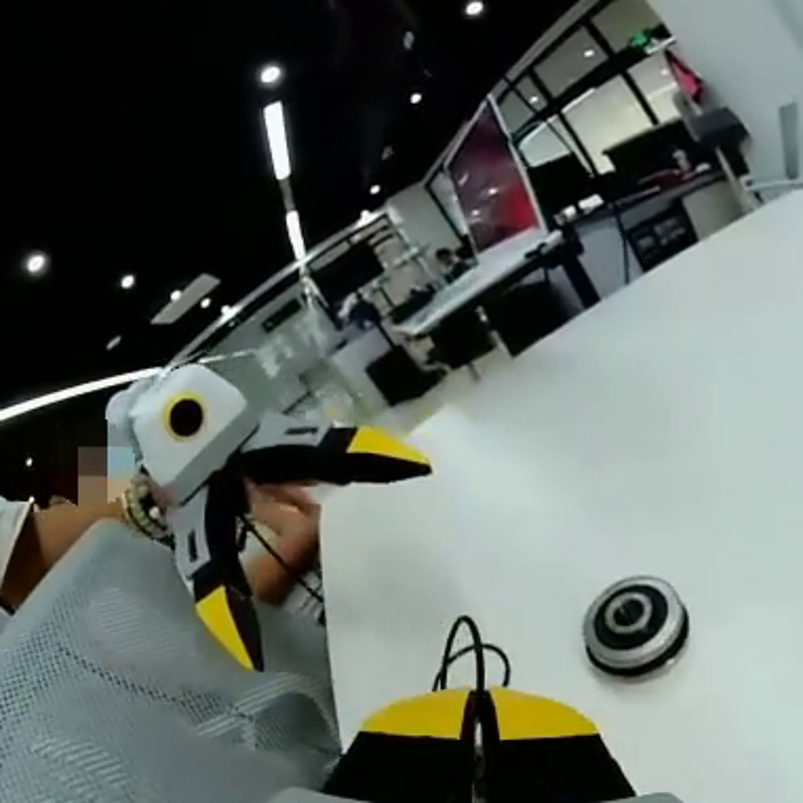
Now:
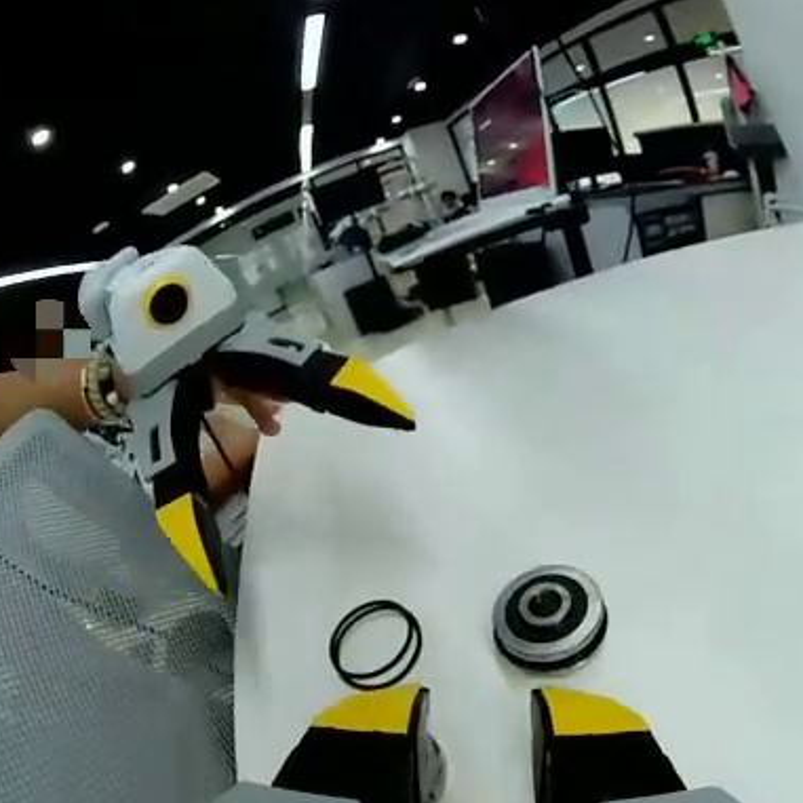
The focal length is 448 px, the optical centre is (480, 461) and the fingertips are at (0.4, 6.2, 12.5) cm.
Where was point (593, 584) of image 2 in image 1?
[669, 588]
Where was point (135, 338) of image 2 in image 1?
[163, 454]
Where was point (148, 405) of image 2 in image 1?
[184, 512]
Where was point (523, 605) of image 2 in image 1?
[609, 618]
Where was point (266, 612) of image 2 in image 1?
[357, 676]
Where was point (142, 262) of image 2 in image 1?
[155, 385]
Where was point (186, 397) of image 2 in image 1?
[218, 501]
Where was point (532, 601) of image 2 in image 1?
[616, 613]
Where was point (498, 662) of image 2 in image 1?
[592, 674]
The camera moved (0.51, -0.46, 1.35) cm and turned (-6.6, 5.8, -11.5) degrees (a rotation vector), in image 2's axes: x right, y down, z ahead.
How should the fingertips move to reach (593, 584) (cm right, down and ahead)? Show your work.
Match in image 1: (669, 588)
Lens distortion: too large to triangulate
Estimated depth ≈ 16.0 cm
Right of the camera ≈ 4.2 cm
Down from the camera ≈ 4.6 cm
Offset = (right, down, depth) - fingertips = (4.2, 4.6, 16.0) - (0.4, 6.2, 12.5) = (3.8, -1.6, 3.5) cm
Between the fingers? no
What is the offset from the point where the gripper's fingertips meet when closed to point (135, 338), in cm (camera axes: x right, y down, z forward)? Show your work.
Match in image 1: (163, 454)
Lens distortion: too large to triangulate
Estimated depth ≈ 17.4 cm
Right of the camera ≈ -17.8 cm
Down from the camera ≈ -6.4 cm
Offset = (right, down, depth) - fingertips = (-17.8, -6.4, 17.4) - (0.4, 6.2, 12.5) = (-18.2, -12.6, 4.9) cm
Between the fingers? no
